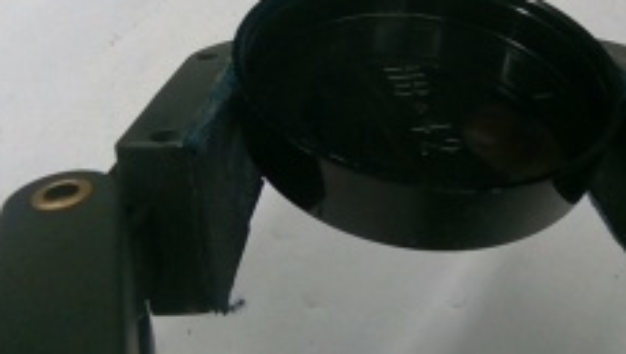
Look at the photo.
Which is further off, the spot at pixel (243, 349) or the spot at pixel (91, 213)? It's the spot at pixel (243, 349).
Next, the distance between the round black lid near (425, 107) and the spot at pixel (496, 39). Use metres. Roughly 0.016 metres in a straight line.
What's the distance from my viewpoint to the spot at pixel (213, 178), in metres? Approximately 0.075 metres.
